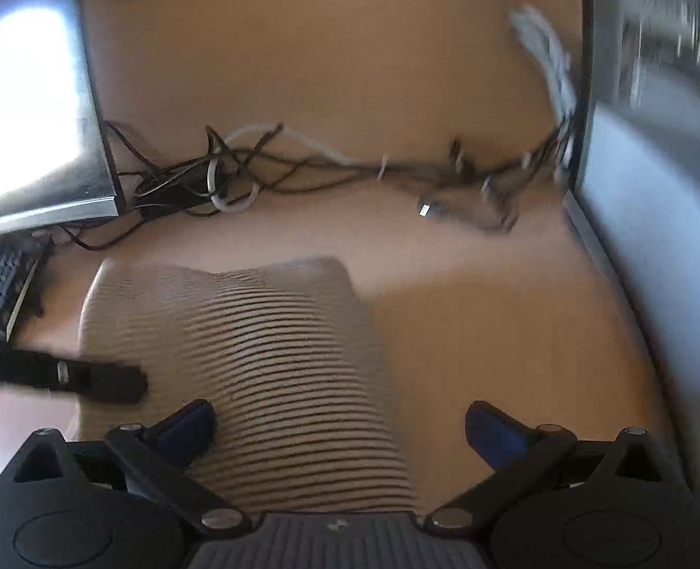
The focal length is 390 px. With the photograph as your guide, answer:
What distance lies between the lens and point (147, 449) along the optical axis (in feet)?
0.239

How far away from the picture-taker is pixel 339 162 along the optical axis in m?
0.408

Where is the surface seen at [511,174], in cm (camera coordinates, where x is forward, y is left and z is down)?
(36.8, -16.5, -11.5)

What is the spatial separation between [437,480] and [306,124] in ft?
1.231

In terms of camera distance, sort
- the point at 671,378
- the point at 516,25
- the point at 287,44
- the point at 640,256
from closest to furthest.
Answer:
the point at 671,378 → the point at 640,256 → the point at 516,25 → the point at 287,44

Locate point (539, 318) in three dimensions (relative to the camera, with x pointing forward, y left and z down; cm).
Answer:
(25.1, -13.3, 2.2)

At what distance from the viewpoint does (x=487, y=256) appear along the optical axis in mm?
307

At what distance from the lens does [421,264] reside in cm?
30.7

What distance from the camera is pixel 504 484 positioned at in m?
0.063

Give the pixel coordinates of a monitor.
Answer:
[14,124]

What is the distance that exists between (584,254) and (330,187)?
0.263 meters

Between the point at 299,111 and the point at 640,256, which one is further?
the point at 299,111

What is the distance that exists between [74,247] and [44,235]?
5.3 cm

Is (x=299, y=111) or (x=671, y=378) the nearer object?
(x=671, y=378)

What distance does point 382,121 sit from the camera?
1.303 ft

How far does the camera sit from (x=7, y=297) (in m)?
0.294

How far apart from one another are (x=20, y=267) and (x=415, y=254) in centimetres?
41.3

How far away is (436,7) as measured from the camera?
30.6 cm
